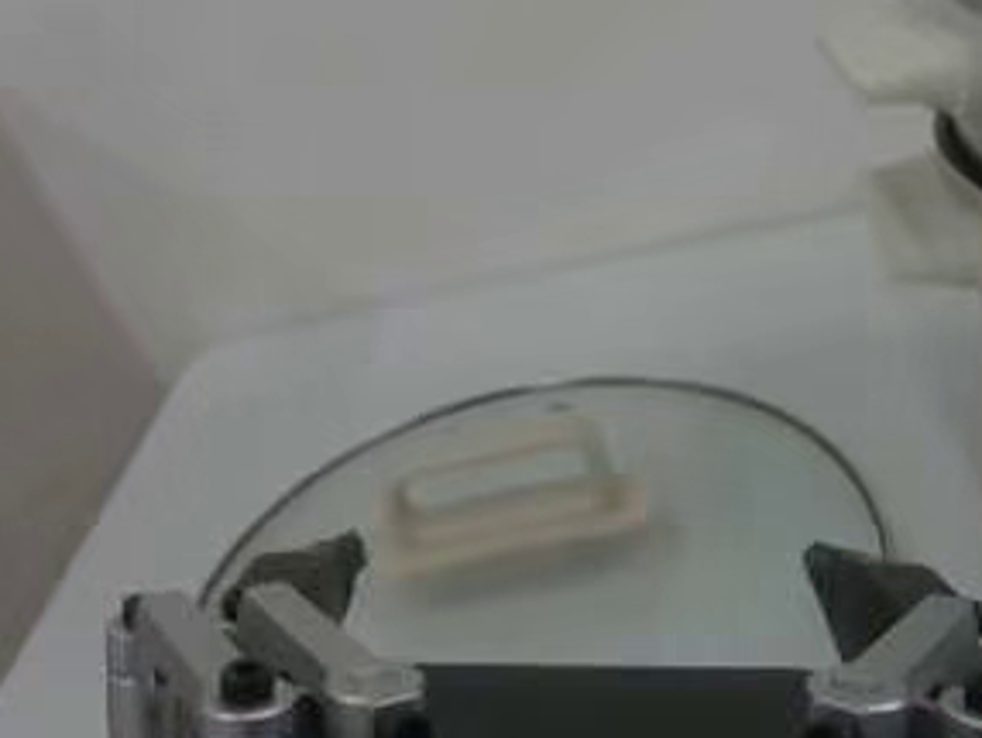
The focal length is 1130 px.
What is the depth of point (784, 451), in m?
0.481
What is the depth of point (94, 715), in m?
0.437
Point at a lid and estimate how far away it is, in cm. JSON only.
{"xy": [588, 516], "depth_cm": 41.6}
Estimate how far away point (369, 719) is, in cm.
14.4
